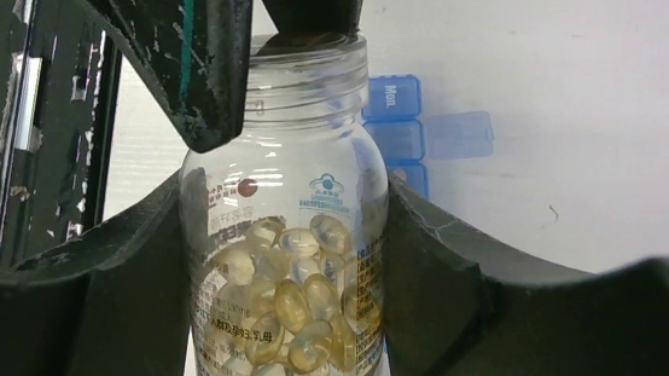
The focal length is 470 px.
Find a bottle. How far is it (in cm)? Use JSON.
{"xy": [284, 207], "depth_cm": 9.7}
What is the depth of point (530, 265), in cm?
7.2
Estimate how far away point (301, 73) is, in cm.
9.4
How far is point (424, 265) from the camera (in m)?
0.08
